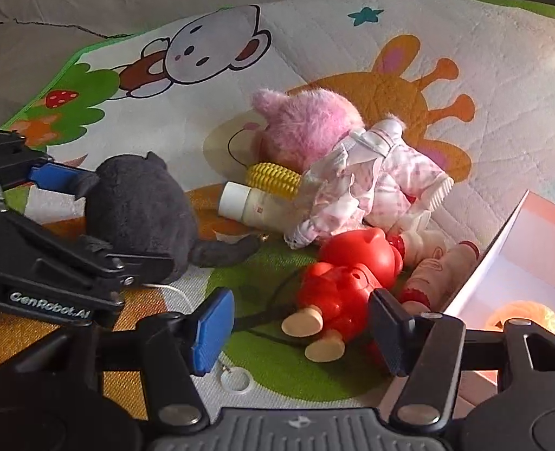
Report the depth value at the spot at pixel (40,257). 148mm, roughly.
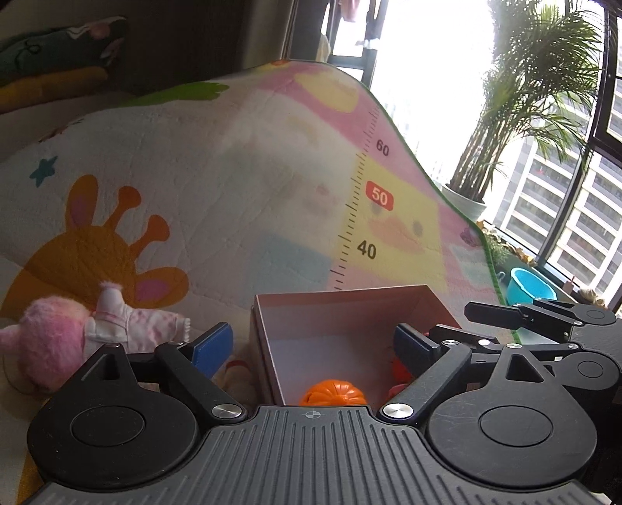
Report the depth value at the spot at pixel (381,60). 2228mm, roughly.
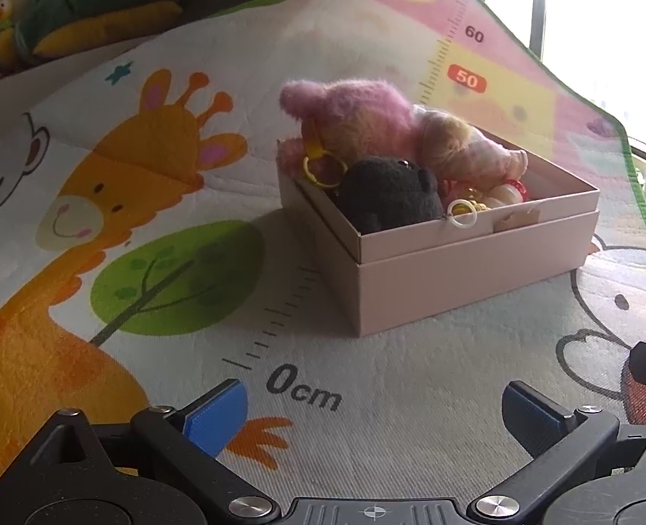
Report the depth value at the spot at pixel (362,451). 182mm, roughly.
